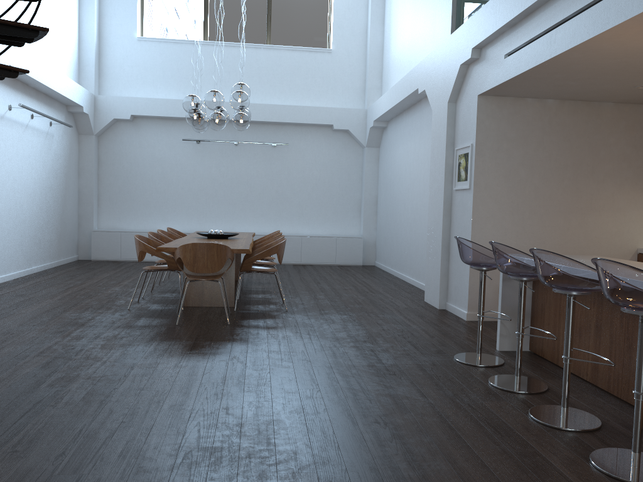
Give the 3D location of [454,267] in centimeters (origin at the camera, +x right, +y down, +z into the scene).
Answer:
(160, 32, 668)

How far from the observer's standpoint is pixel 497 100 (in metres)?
6.14

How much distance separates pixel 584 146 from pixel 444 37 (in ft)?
7.12

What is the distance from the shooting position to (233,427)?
3.05 metres

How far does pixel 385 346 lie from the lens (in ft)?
16.3

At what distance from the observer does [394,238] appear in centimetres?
1047

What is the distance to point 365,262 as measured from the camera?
39.7 feet

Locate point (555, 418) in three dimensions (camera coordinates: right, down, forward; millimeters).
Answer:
(1377, 1048, 3278)

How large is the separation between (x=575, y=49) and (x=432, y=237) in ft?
10.8

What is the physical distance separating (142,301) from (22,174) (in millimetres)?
3521

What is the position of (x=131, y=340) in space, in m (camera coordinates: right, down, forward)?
(-1.67, 0.87, 4.88)

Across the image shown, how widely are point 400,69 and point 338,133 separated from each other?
2306mm

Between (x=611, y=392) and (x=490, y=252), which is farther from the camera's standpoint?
(x=490, y=252)

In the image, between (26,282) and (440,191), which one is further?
(26,282)

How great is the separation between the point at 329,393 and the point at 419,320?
2736 millimetres

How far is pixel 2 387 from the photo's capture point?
3570 millimetres

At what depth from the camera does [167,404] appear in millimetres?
3359

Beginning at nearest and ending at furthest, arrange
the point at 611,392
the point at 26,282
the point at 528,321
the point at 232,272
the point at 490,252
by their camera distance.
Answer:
the point at 611,392, the point at 490,252, the point at 528,321, the point at 232,272, the point at 26,282

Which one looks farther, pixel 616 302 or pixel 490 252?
pixel 490 252

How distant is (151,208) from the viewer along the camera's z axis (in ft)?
38.7

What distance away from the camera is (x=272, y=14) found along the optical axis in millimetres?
12176

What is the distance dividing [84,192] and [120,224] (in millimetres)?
957

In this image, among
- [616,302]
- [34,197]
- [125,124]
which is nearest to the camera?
[616,302]
